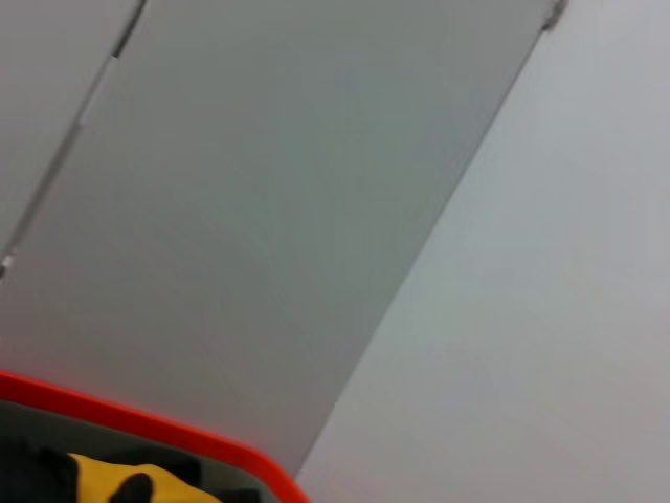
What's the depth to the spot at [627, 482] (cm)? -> 46.1
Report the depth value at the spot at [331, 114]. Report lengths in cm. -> 65.4
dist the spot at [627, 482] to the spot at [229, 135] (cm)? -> 45.1
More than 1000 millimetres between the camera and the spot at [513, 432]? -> Nope
